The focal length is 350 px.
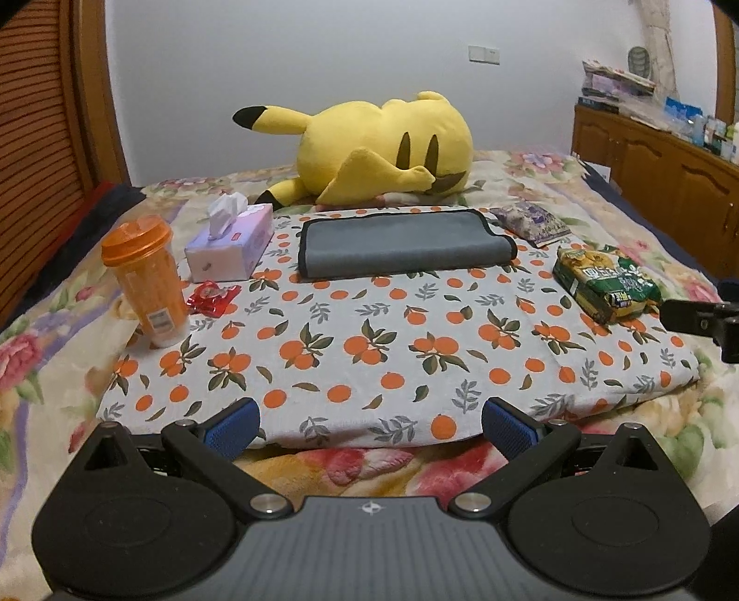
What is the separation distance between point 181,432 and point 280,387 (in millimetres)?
214

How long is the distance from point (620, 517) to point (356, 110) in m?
0.750

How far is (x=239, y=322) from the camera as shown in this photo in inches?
14.55

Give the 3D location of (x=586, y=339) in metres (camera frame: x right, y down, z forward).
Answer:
(0.232, 0.038, 0.318)

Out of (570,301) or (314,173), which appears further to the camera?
(314,173)

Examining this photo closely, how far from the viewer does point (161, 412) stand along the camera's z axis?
0.868ft

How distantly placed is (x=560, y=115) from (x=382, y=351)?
1953 millimetres

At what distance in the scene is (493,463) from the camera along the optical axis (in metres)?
0.238

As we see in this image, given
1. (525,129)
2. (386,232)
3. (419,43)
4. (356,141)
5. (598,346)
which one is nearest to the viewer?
(598,346)

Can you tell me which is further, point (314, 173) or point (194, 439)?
point (314, 173)

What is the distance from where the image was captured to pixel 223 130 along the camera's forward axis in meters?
1.493

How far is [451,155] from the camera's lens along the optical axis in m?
0.657

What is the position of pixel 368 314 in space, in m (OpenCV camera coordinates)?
(-0.002, 0.015, 0.375)

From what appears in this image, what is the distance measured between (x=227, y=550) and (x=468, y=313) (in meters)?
0.355

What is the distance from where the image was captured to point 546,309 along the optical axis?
14.72 inches

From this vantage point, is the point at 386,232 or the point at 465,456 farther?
the point at 386,232

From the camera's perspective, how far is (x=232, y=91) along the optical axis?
1382mm

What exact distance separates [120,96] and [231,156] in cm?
79.5

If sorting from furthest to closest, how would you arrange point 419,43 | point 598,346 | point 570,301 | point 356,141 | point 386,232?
point 419,43 → point 356,141 → point 386,232 → point 570,301 → point 598,346

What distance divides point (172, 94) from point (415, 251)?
5.598 feet

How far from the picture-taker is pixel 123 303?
42.9cm

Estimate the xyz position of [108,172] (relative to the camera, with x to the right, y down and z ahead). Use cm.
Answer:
(-133.5, -67.8, 131.4)

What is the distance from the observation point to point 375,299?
1.302ft
